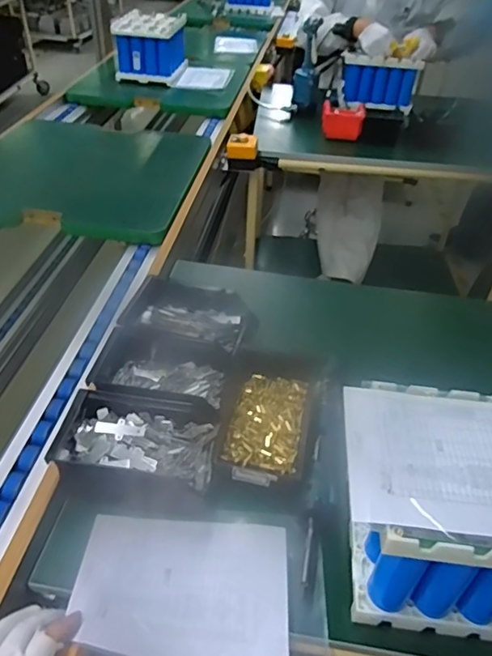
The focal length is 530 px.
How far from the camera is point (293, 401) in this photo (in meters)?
0.684

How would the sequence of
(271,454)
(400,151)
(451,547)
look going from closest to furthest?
1. (451,547)
2. (271,454)
3. (400,151)

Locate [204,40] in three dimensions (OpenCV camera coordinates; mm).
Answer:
(-195, -1343, 2452)

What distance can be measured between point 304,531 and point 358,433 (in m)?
0.144

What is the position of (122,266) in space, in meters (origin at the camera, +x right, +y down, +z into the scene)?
(-0.222, -0.111, 0.943)

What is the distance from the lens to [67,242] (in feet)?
5.215

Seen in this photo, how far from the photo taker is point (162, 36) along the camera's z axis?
1.508 m

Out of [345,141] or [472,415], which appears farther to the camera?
[345,141]

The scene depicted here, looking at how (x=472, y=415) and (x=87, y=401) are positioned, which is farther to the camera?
(x=87, y=401)

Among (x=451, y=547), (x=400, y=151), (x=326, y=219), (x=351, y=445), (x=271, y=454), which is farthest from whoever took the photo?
(x=326, y=219)

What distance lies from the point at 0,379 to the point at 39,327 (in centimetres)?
18.2

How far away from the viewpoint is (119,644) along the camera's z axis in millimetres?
471

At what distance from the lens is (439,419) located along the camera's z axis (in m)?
0.508

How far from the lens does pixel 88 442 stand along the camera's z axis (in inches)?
23.69

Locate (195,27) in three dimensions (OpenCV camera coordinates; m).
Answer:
(-0.233, -1.382, 2.421)

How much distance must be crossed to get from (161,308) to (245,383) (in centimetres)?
18.9

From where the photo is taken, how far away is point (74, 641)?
1.489 ft

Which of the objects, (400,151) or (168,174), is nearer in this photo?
(168,174)

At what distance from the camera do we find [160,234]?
3.187ft

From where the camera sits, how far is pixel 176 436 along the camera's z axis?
0.626 metres

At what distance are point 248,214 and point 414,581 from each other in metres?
1.163

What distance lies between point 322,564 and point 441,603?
0.387 feet

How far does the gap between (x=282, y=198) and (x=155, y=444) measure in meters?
2.123
